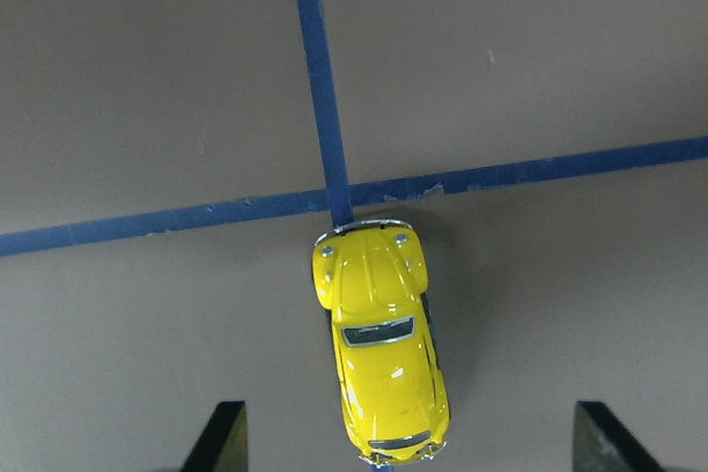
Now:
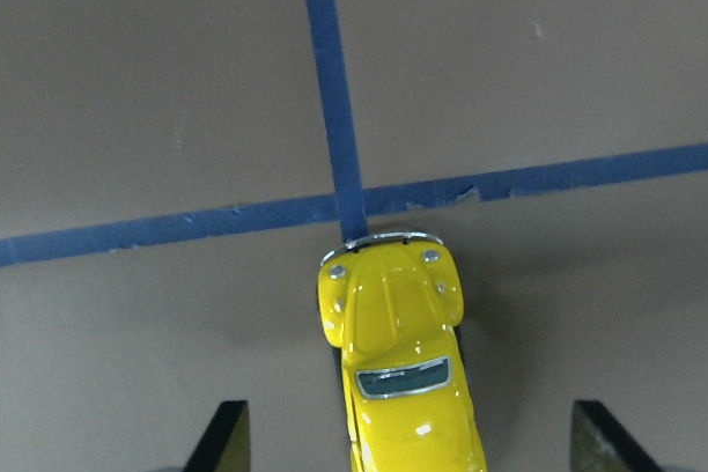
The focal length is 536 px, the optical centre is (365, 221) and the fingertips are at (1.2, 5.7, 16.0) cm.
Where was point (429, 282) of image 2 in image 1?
[400, 259]
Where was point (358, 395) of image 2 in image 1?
[343, 344]
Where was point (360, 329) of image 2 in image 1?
[345, 295]
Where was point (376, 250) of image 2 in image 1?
[359, 234]
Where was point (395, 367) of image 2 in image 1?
[371, 323]
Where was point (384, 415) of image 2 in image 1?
[363, 360]
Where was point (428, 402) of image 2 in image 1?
[397, 349]
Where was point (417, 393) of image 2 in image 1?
[389, 342]
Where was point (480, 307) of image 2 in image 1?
[443, 276]
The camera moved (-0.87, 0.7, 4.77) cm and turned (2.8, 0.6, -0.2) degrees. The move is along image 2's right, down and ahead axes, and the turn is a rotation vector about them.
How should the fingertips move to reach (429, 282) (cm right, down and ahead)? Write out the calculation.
In image 1: (400, 259)
Lens distortion: small
With the camera's turn undone = (400, 259) rotated by (-2.8, -0.6, 0.2) degrees = (394, 286)
Shift in x = 394 - 429 = -35 px
Pixels from centre = 394 - 365 = 29 px
Depth = (focal length · move right - pixels from centre · move ahead) / shift = (536 · (-0.87) - 29 · 4.77) / (-35) = (-466.32 - 138.33) / (-35) = -604.65 / (-35) = 17.3 cm
Right of the camera = (x - centre x) · depth / focal length = (429 - 365) · 17.3 / 536 = 2.1 cm
Down from the camera = (y - centre y) · depth / focal length = (282 - 221) · 17.3 / 536 = 2.0 cm
From the fingertips = (right, down, depth) - fingertips = (2.1, 2.0, 17.3) - (1.2, 5.7, 16.0) = (0.9, -3.7, 1.3) cm
Would closing now pinch that exact spot? no
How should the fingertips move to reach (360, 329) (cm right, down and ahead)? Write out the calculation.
In image 1: (345, 295)
Lens distortion: small
With the camera's turn undone = (345, 295) rotated by (-2.8, -0.6, 0.2) degrees = (339, 322)
Shift in x = 339 - 360 = -21 px
Pixels from centre = 339 - 365 = -26 px
Depth = (focal length · move right - pixels from centre · move ahead) / shift = (536 · (-0.87) - (-26) · 4.77) / (-21) = (-466.32 - (-124.02)) / (-21) = -342.3 / (-21) = 16.3 cm
Right of the camera = (x - centre x) · depth / focal length = (360 - 365) · 16.3 / 536 = -0.2 cm
Down from the camera = (y - centre y) · depth / focal length = (329 - 221) · 16.3 / 536 = 3.3 cm
From the fingertips = (right, down, depth) - fingertips = (-0.2, 3.3, 16.3) - (1.2, 5.7, 16.0) = (-1.4, -2.4, 0.3) cm
Would closing now pinch that exact spot? no
